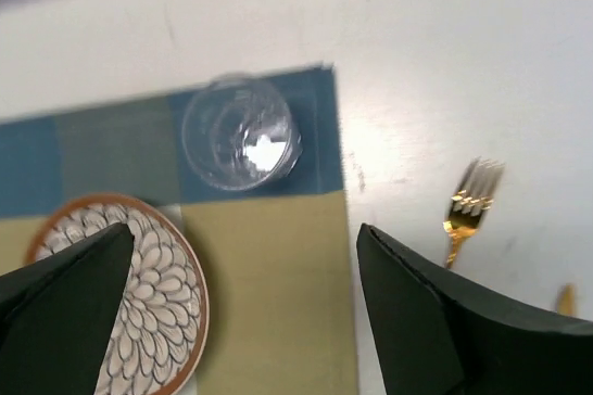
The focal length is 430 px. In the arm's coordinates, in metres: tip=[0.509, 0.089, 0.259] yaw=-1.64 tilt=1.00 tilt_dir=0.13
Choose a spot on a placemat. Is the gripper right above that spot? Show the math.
Placemat: at (275, 379)
Spot straight below the gripper: (332, 227)
Offset right in the image ~ -0.051 m
Offset up in the image ~ -0.136 m
Image right, in the arm's axes = (cos(yaw), sin(yaw)) = (cos(-1.64), sin(-1.64)) = (-0.069, -0.998)
Image up, in the arm's axes = (-sin(yaw), cos(yaw)) = (0.998, -0.069)
Move = offset right * image right + offset up * image up = -0.051 * (-0.069, -0.998) + (-0.136) * (0.998, -0.069) = (-0.132, 0.060) m
Target = tip + move = (0.509, 0.089) + (-0.132, 0.060) = (0.377, 0.149) m
Distance to move = sqrt((-0.132)**2 + 0.060**2) = 0.145 m
Lined up (within 0.02 m)? 0.145 >= 0.02, so no
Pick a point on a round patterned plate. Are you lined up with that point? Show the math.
Round patterned plate: at (161, 325)
Spot straight below the gripper: (332, 227)
Offset right in the image ~ -0.162 m
Offset up in the image ~ -0.095 m
Image right, in the arm's axes = (cos(yaw), sin(yaw)) = (cos(-1.64), sin(-1.64)) = (-0.069, -0.998)
Image up, in the arm's axes = (-sin(yaw), cos(yaw)) = (0.998, -0.069)
Move = offset right * image right + offset up * image up = -0.162 * (-0.069, -0.998) + (-0.095) * (0.998, -0.069) = (-0.084, 0.168) m
Target = tip + move = (0.509, 0.089) + (-0.084, 0.168) = (0.425, 0.257) m
Distance to move = sqrt((-0.084)**2 + 0.168**2) = 0.188 m
Lined up (within 0.02 m)? 0.188 >= 0.02, so no
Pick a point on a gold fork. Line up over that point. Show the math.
Gold fork: at (472, 198)
Spot straight below the gripper: (332, 227)
Offset right in the image ~ 0.114 m
Offset up in the image ~ 0.025 m
Image right, in the arm's axes = (cos(yaw), sin(yaw)) = (cos(-1.64), sin(-1.64)) = (-0.069, -0.998)
Image up, in the arm's axes = (-sin(yaw), cos(yaw)) = (0.998, -0.069)
Move = offset right * image right + offset up * image up = 0.114 * (-0.069, -0.998) + 0.025 * (0.998, -0.069) = (0.017, -0.115) m
Target = tip + move = (0.509, 0.089) + (0.017, -0.115) = (0.526, -0.026) m
Distance to move = sqrt(0.017**2 + (-0.115)**2) = 0.116 m
Lined up before moving (within 0.02 m)? 0.116 >= 0.02, so no
